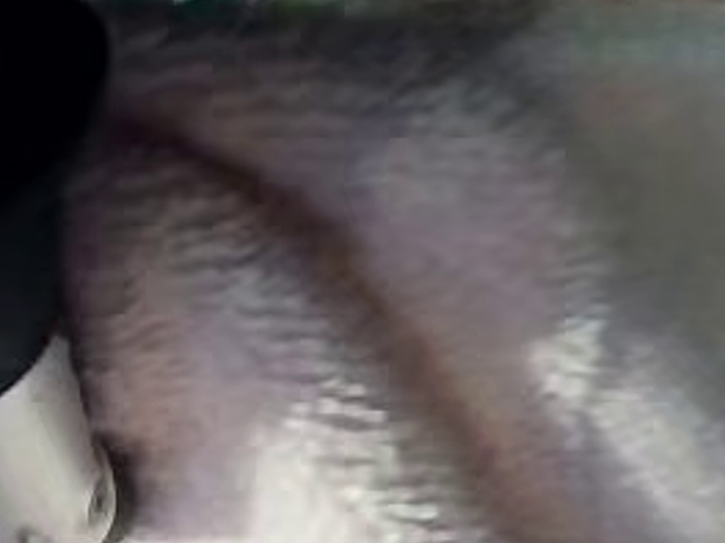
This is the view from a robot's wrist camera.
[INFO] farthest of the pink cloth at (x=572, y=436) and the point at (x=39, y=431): pink cloth at (x=572, y=436)
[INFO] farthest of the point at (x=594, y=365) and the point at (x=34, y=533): point at (x=594, y=365)
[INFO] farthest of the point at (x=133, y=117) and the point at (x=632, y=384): point at (x=632, y=384)
